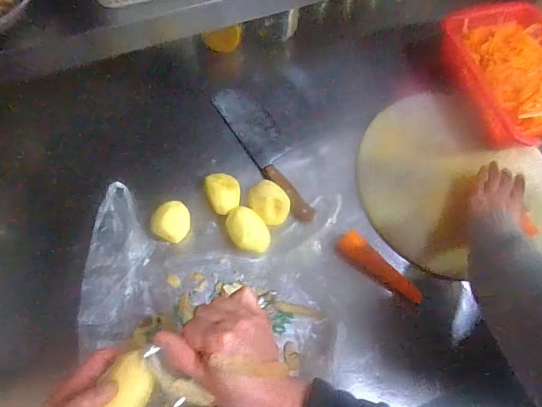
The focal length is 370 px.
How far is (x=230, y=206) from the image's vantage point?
0.595 metres

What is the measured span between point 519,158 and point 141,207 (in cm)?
65.3

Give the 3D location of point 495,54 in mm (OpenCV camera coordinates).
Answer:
(383, -254, 631)

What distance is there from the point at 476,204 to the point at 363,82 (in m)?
0.307

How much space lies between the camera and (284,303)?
57.5 centimetres

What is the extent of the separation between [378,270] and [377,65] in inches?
15.12

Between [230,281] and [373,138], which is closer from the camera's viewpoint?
[230,281]

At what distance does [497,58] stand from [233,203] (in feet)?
1.677

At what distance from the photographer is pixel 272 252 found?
604 millimetres

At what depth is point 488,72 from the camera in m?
0.626

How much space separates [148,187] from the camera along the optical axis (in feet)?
2.069

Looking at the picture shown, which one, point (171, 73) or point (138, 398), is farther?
point (171, 73)

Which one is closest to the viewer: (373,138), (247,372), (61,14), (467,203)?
(247,372)

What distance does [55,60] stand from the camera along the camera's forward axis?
0.548m

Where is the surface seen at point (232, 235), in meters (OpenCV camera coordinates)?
(-0.060, 0.050, 0.574)

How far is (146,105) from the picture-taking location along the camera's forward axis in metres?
0.642

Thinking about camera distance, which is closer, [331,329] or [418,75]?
[331,329]

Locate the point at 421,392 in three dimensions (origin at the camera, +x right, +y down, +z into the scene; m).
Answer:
(0.228, 0.286, 0.559)

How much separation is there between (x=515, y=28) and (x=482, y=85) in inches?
4.72

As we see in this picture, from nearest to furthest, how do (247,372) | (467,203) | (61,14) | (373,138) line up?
1. (247,372)
2. (61,14)
3. (467,203)
4. (373,138)

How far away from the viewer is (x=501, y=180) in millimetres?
608

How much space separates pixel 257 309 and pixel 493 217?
411 millimetres

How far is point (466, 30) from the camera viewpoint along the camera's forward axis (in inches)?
25.74
